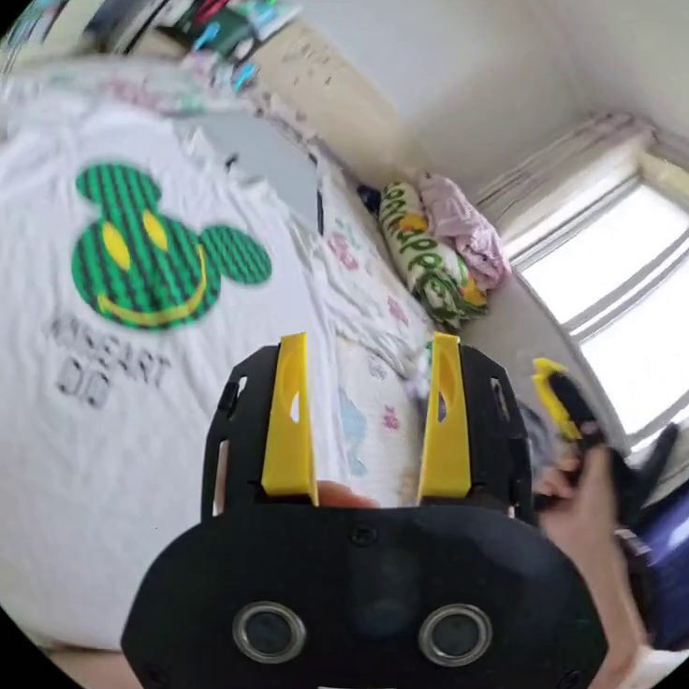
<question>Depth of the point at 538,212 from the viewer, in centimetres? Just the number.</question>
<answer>203.9</answer>
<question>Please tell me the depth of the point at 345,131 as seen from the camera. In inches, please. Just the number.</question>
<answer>94.5</answer>
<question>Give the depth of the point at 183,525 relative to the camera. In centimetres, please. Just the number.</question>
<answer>22.4</answer>
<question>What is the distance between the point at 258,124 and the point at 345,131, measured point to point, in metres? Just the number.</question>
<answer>1.590</answer>
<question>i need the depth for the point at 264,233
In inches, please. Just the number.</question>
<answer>26.4</answer>
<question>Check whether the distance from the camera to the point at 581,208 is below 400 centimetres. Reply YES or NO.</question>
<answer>YES.</answer>
